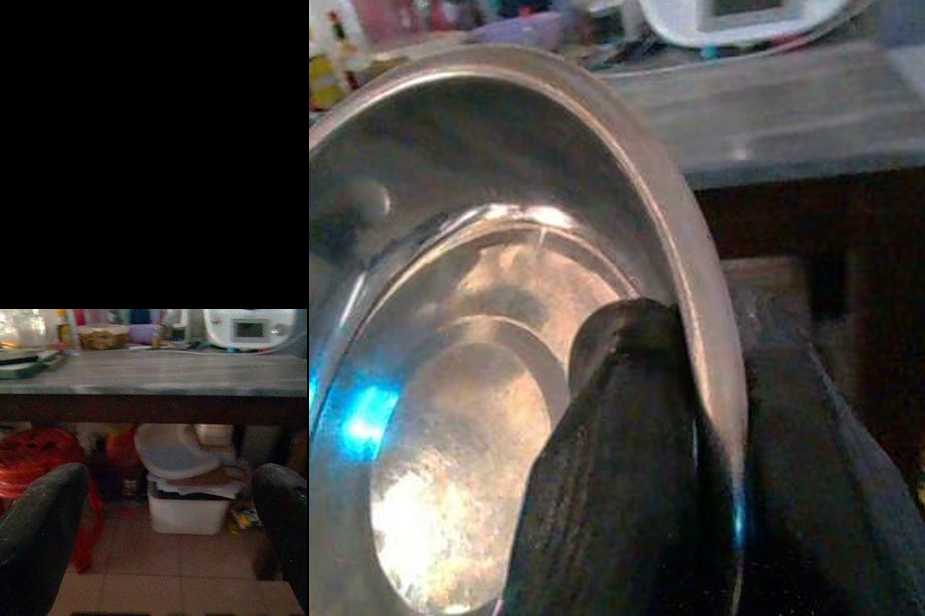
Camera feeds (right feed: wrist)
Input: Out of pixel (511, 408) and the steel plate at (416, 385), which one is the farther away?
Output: the steel plate at (416, 385)
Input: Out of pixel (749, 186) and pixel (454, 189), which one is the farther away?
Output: pixel (749, 186)
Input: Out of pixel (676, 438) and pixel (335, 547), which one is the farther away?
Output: pixel (335, 547)
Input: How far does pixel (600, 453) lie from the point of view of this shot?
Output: ~0.062 m
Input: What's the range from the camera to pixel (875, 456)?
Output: ~0.063 m
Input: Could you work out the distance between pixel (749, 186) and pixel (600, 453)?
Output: ~0.413 m
